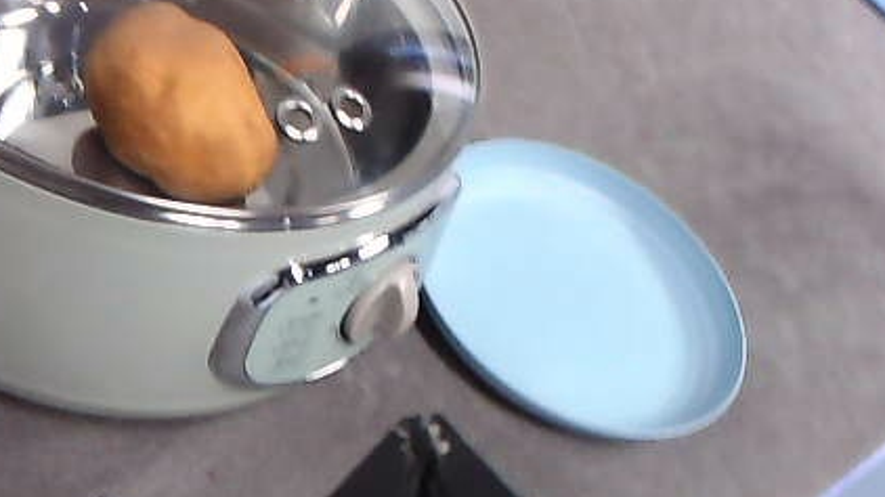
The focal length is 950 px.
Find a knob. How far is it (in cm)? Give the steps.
Location: (386, 307)
Opposite edges: (352, 343), (418, 278)
Span in pixels = sqrt((418 - 352)^2 + (343 - 278)^2) = 93 px
True span: about 3.5 cm
Depth = focal length * true span / span in pixels = 950 * 3.5 / 93 = 35.8 cm
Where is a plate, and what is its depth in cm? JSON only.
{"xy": [571, 290], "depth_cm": 52.5}
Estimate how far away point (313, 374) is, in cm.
36.5
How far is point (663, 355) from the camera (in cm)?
51.6
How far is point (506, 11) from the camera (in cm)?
70.3
